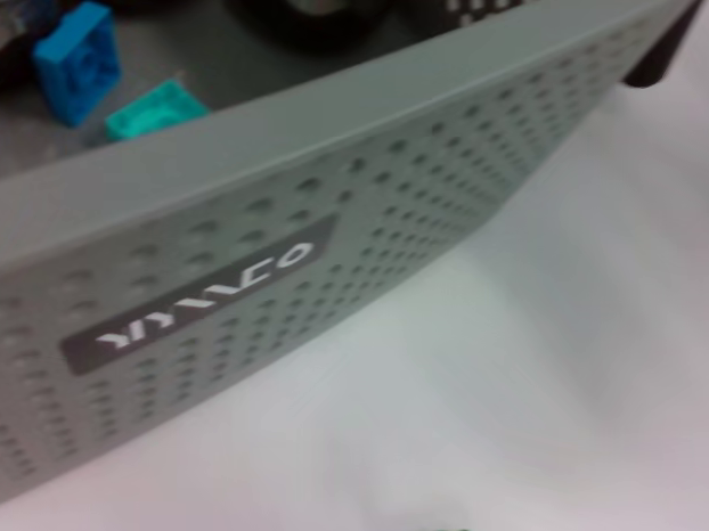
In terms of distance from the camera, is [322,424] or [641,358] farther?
[641,358]

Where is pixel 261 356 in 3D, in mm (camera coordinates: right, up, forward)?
(-28, -27, 209)

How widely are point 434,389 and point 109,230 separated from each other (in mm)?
188

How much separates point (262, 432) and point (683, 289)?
0.198 metres

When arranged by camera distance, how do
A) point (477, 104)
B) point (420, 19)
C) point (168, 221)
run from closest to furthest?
point (168, 221) < point (477, 104) < point (420, 19)

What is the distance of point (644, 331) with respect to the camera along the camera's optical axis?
294 millimetres

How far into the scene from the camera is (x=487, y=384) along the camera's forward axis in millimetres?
261

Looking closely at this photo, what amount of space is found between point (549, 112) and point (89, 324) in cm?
12.5

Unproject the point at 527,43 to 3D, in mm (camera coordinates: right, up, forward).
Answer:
(28, 36, 115)

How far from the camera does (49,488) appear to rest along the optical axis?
0.666 ft

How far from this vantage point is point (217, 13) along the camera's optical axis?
12.00 inches

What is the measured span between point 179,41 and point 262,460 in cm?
17.7

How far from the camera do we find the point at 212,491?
216mm

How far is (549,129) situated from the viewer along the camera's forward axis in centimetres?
19.9

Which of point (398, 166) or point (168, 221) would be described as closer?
point (168, 221)

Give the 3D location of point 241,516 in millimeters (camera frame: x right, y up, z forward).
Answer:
(-35, -77, 215)

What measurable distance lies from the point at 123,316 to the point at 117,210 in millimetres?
41

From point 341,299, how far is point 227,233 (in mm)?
100

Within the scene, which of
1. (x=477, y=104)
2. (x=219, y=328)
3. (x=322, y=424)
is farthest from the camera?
(x=322, y=424)

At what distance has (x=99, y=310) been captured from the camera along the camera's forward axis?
0.362 ft

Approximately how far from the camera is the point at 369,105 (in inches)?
3.92

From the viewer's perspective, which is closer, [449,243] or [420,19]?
[449,243]

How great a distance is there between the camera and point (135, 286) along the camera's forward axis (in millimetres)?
110
